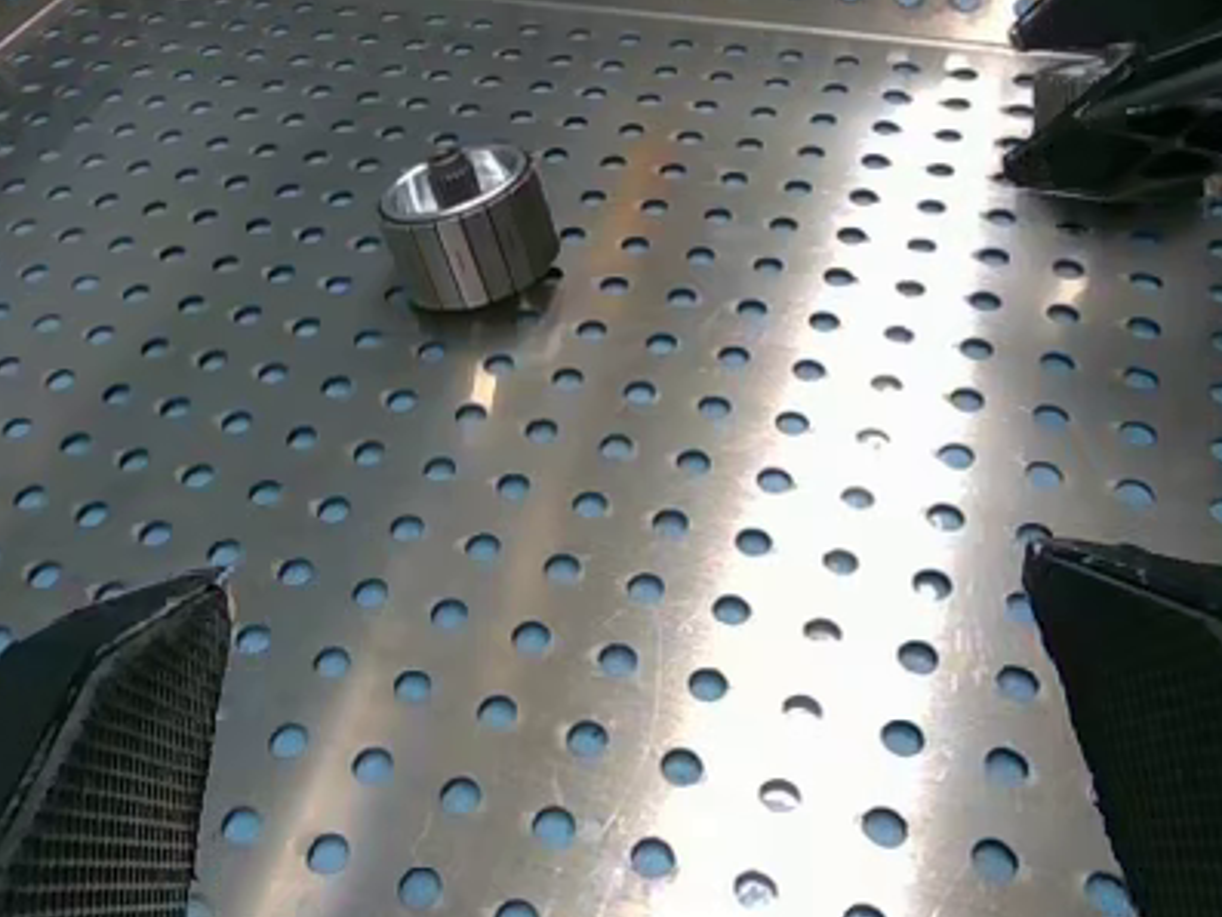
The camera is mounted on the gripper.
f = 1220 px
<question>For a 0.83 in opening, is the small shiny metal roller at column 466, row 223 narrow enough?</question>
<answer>no</answer>
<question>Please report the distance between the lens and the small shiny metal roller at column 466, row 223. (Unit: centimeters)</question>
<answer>24.0 cm</answer>
